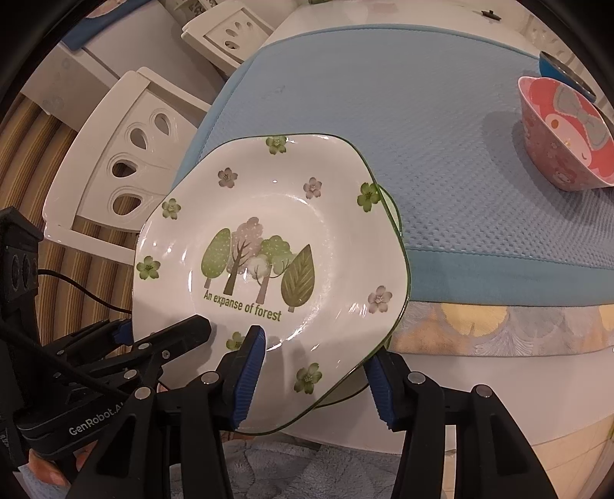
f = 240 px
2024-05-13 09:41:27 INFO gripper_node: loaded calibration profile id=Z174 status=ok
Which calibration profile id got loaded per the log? The loaded calibration profile id was Z174.
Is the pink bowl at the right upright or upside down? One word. Upright
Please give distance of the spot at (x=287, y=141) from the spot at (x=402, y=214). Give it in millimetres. 93
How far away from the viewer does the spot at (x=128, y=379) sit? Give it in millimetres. 63
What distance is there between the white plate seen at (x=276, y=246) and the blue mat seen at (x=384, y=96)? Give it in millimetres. 197
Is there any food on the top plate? No, just printed decoration.
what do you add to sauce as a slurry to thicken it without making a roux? Cornstarch mixed with cold water
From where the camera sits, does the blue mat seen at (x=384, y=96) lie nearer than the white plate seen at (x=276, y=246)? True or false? False.
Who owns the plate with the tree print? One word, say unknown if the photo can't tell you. Unknown
